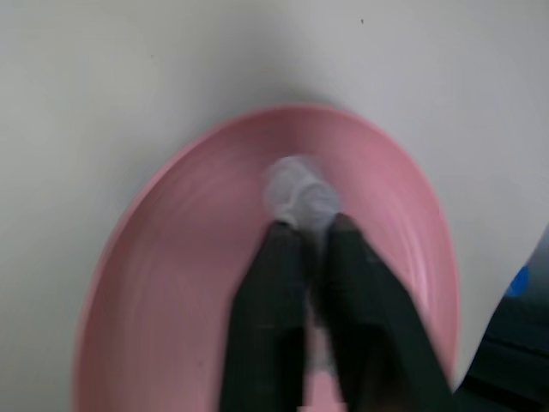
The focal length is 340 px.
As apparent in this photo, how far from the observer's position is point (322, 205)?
0.091 meters

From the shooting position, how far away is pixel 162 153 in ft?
0.494

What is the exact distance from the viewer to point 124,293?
5.01 inches

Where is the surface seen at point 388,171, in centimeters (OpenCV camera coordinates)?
(6.4, -1.9, 18.6)

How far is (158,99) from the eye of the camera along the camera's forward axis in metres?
0.152

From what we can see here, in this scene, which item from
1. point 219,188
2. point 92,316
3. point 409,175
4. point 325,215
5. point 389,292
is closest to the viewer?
point 389,292

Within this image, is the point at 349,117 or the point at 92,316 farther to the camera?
the point at 349,117

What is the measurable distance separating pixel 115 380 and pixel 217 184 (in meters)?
0.085

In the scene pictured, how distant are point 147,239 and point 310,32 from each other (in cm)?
14.8

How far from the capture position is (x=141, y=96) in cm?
14.9

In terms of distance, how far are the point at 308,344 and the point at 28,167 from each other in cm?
12.3

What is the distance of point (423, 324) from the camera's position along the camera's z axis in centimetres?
6.3

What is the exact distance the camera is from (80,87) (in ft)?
0.451

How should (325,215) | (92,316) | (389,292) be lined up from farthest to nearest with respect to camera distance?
(92,316), (325,215), (389,292)

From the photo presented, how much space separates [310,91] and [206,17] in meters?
0.067

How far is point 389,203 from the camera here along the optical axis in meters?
0.191

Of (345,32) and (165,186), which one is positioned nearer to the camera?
(165,186)

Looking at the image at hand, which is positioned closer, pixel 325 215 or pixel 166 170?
pixel 325 215

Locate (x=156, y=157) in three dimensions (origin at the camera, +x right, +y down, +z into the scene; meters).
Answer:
(-0.050, -0.021, 0.149)

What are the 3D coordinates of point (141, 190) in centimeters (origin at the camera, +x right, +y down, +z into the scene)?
(-5.0, -0.6, 13.0)

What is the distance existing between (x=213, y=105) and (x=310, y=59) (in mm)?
69

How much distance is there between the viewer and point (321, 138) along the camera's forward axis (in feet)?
0.542

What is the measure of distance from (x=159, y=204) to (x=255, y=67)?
0.091 metres
